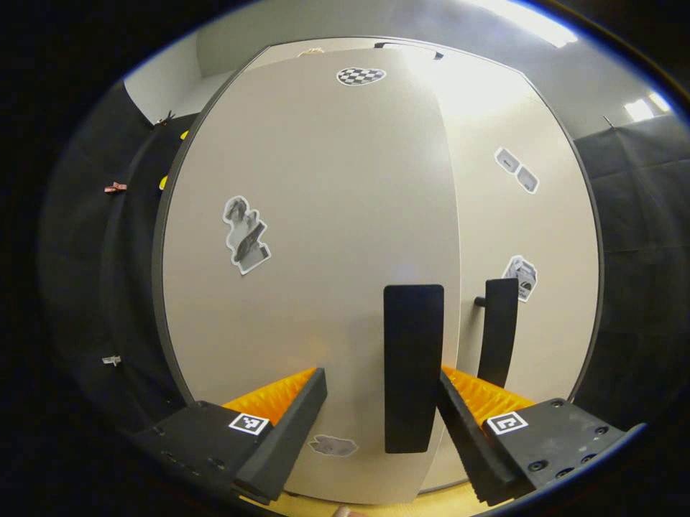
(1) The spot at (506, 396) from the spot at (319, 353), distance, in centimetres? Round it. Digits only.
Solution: 14
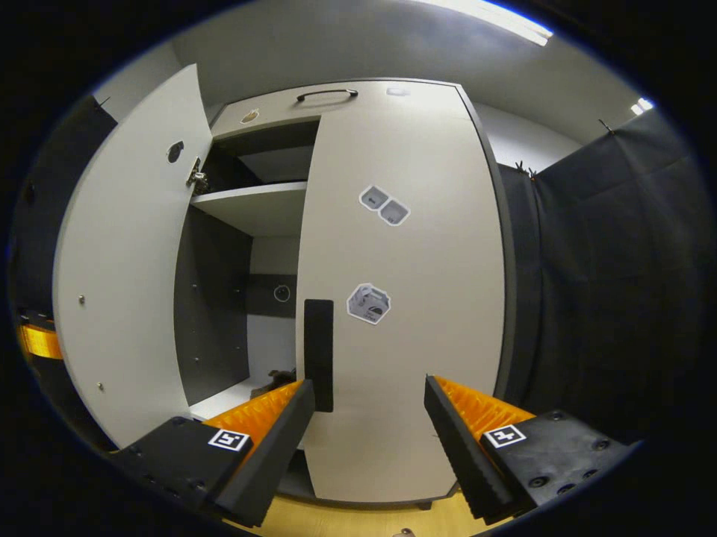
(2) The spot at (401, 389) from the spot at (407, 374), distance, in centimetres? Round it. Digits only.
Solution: 2
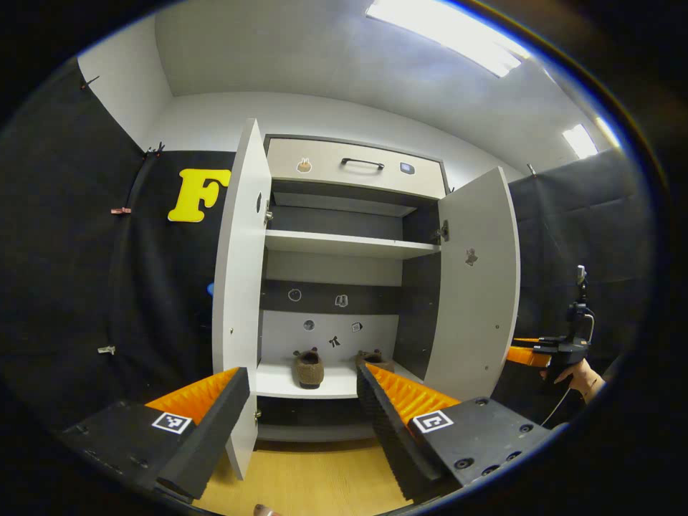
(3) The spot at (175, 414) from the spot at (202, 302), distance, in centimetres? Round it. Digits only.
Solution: 96
